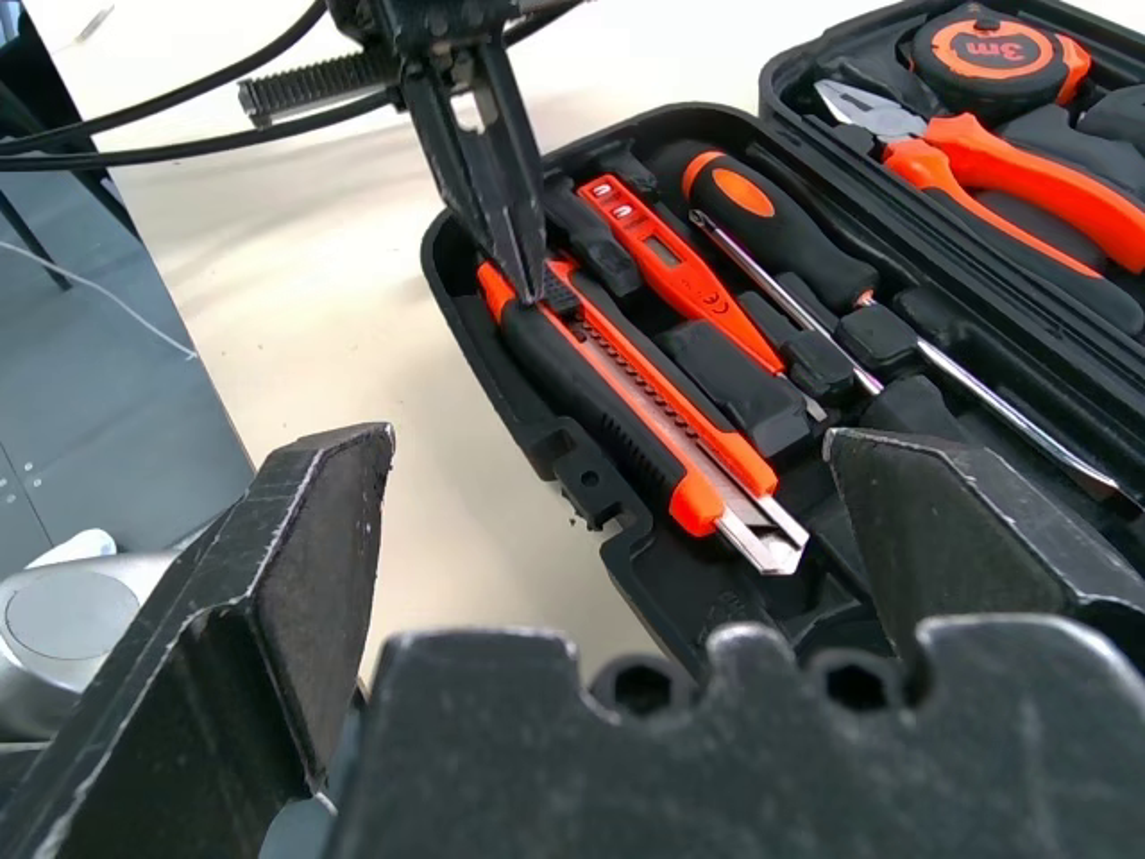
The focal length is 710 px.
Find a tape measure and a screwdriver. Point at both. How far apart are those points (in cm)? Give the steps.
Tape measure: at (995, 67), depth ≈ 27.1 cm
Screwdriver: at (591, 358), depth ≈ 20.9 cm
Gap across the image ≈ 19.6 cm
Depth gap = 27.1 − 20.9 = 6.2 cm
Distance = √(gap across the image² + depth gap²) = √(19.6² + 6.2²) = 20.6 cm
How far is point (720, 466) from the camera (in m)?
0.19
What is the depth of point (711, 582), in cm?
17.6
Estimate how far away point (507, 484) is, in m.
0.22
